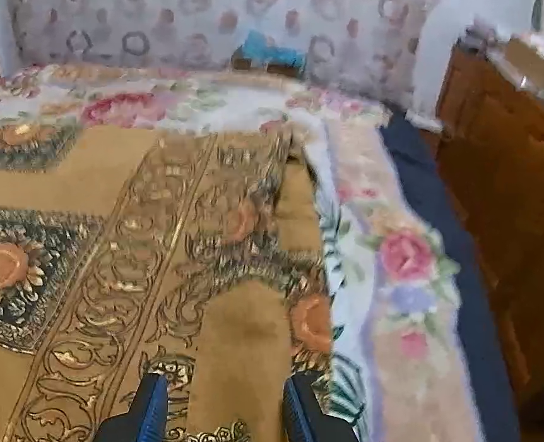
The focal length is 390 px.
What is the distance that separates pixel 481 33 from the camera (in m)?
1.492

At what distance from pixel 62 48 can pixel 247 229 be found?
2231 millimetres

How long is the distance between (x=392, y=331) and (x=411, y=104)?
1677mm

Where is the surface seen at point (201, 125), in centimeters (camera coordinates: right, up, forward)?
(-18.2, 25.8, 101.4)

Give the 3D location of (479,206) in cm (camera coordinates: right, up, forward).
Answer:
(84.3, 9.1, 143.5)

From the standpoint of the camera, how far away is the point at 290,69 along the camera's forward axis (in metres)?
1.698

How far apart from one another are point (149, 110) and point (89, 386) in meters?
1.064

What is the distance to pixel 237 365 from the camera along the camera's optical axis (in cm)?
12.0

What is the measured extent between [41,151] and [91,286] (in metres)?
0.117

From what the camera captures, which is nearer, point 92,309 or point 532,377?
point 92,309

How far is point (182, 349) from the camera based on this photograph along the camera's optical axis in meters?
0.125

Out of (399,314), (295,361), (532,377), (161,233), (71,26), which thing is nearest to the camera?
(295,361)

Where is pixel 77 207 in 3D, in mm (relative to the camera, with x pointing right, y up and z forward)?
(-92, 9, 173)

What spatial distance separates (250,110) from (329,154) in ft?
0.950

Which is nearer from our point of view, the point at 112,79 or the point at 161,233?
the point at 161,233

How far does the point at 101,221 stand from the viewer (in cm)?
16.8

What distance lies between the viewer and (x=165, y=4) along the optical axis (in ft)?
5.595

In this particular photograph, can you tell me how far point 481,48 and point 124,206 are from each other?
186.5cm

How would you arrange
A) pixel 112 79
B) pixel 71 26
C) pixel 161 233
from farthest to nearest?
pixel 71 26, pixel 112 79, pixel 161 233

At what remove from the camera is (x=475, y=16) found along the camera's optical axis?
63.09 inches

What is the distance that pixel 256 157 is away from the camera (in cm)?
20.7

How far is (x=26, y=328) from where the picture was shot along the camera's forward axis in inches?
4.81

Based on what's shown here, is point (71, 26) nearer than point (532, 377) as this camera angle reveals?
No
